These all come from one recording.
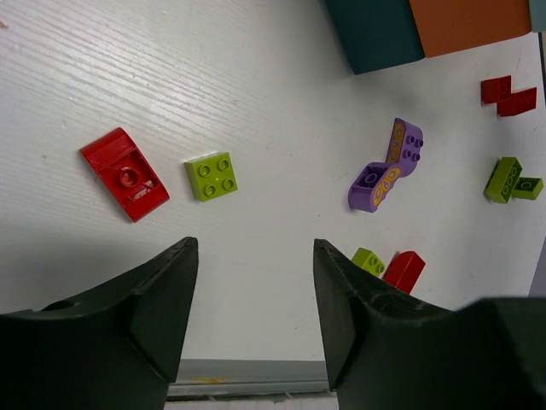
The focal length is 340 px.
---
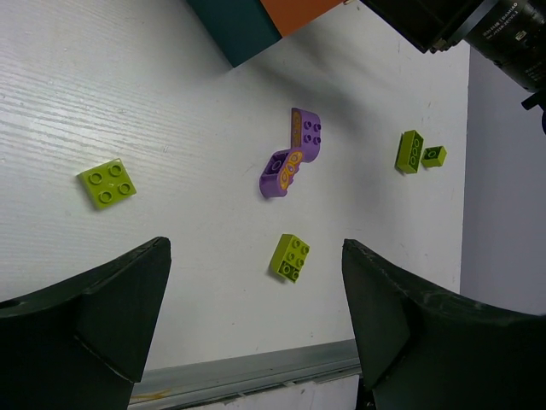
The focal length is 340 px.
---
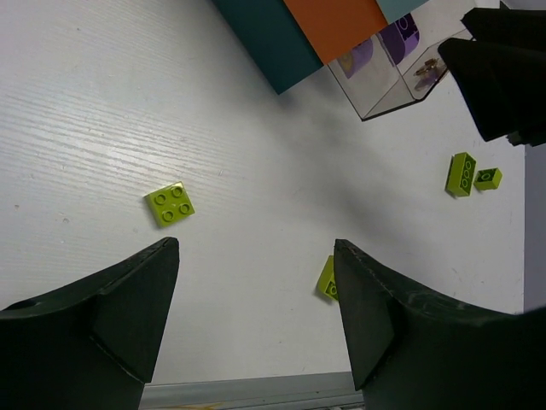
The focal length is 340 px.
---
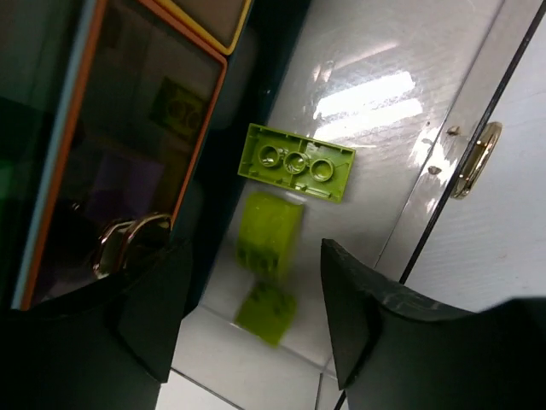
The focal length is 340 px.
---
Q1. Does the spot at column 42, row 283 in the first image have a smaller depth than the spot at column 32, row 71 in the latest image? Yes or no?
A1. No

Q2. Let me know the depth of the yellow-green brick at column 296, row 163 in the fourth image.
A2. ~8.4 in

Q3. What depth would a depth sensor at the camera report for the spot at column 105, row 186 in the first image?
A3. ~9.5 in

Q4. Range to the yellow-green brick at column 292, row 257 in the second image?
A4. ~15.1 in

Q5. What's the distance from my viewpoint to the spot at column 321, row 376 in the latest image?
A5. ~9.3 in

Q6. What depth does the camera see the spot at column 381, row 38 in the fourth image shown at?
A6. ~8.0 in

